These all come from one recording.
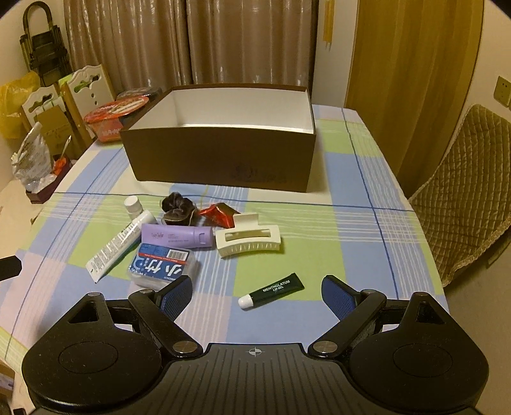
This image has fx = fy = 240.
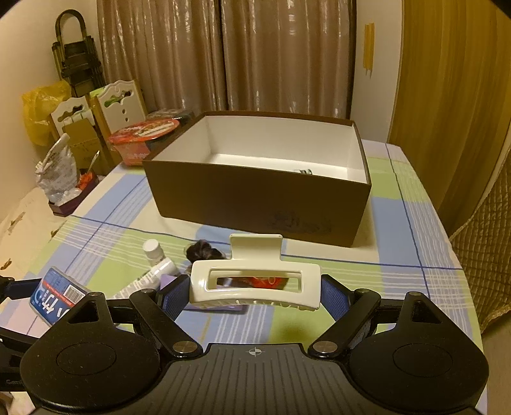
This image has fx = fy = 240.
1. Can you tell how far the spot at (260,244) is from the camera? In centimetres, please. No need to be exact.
14 centimetres
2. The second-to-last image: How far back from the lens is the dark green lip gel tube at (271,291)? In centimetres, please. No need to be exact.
28 centimetres
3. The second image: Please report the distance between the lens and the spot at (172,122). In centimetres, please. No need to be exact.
54 centimetres
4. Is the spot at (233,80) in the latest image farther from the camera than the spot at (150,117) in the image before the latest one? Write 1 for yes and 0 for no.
1
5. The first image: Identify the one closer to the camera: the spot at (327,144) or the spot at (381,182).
the spot at (381,182)
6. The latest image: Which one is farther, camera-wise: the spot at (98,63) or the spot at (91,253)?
the spot at (98,63)
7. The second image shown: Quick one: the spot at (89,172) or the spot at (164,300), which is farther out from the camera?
the spot at (89,172)
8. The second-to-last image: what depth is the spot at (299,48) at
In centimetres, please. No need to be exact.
117 centimetres
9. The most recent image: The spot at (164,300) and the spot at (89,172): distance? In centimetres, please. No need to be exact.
127 centimetres
